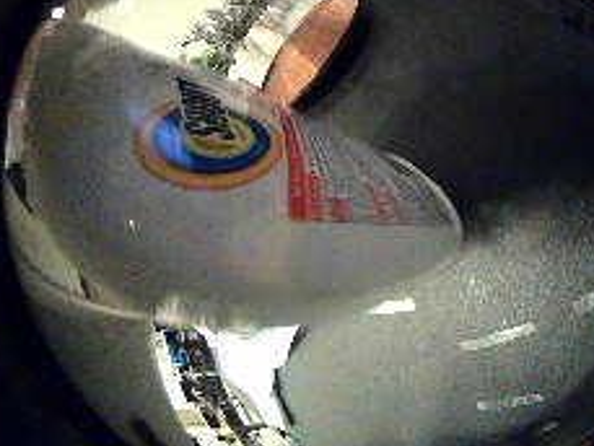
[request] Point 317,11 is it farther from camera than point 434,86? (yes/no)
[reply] yes
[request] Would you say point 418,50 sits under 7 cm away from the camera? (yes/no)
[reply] no
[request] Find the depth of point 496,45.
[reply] 5.1 cm
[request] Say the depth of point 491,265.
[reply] 8.0 cm
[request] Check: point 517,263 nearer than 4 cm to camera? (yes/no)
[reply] no
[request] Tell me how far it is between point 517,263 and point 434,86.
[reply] 14.9 cm
